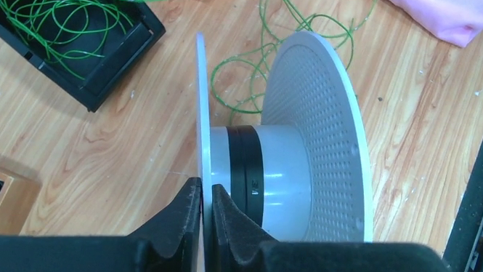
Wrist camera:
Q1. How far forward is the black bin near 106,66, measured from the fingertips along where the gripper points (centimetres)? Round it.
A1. 19 centimetres

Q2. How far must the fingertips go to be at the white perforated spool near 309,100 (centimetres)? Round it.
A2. 7 centimetres

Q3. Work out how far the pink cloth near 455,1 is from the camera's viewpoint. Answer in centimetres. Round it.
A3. 32 centimetres

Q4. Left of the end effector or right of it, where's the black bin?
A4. Left

